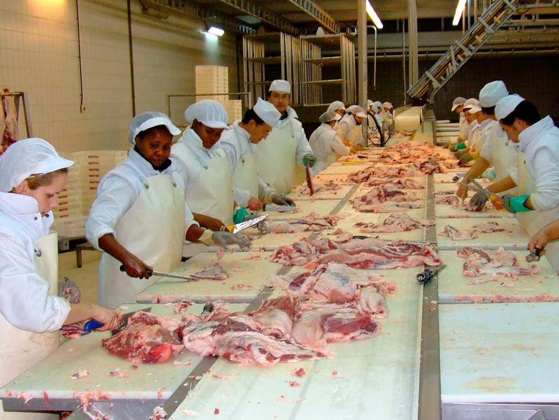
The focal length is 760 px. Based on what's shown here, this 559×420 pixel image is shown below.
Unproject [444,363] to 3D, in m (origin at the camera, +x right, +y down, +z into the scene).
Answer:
(0.53, 0.49, 2.43)

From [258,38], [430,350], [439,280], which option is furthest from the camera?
[258,38]

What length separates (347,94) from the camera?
671 inches

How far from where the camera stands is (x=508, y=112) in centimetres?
563

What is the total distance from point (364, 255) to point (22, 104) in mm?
7165

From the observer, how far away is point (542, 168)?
200 inches

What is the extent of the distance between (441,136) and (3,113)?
320 inches

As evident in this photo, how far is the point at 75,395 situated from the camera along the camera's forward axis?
2.33 meters

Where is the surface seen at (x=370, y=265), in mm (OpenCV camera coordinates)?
(455, 274, 3788)

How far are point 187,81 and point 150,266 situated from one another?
13815 mm

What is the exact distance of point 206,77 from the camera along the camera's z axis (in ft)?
49.5

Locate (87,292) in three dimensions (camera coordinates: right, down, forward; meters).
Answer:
(-1.95, 0.84, 7.84)

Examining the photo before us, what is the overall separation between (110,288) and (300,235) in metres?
1.20

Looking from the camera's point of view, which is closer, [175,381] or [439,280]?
[175,381]

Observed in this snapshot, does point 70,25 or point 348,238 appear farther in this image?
point 70,25

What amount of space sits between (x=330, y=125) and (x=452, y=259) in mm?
8799

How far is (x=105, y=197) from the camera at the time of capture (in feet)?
13.6

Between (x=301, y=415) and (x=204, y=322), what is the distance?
825mm

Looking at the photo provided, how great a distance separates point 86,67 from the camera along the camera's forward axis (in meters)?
12.3

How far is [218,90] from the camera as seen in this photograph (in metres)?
15.3

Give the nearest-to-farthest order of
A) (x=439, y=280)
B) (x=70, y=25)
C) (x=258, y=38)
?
(x=439, y=280) < (x=70, y=25) < (x=258, y=38)

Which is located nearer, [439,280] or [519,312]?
[519,312]

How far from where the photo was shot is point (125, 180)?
4.27 m
